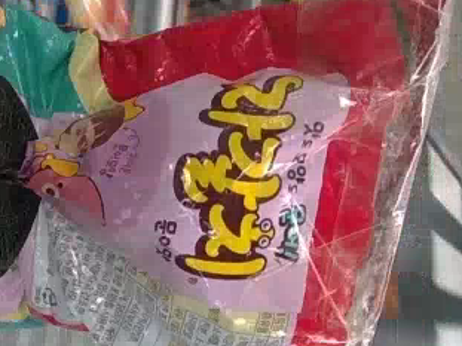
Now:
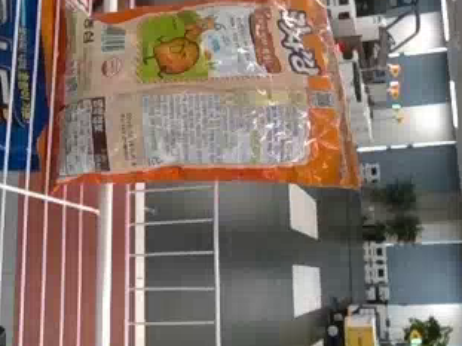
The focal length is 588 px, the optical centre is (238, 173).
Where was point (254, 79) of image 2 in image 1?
hidden
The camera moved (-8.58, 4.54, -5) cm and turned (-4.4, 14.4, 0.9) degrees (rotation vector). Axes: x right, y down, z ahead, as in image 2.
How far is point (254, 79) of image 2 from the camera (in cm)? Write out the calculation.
Same point in image 1: hidden, so can't triangulate
Depth by eye ~ 41.3 cm
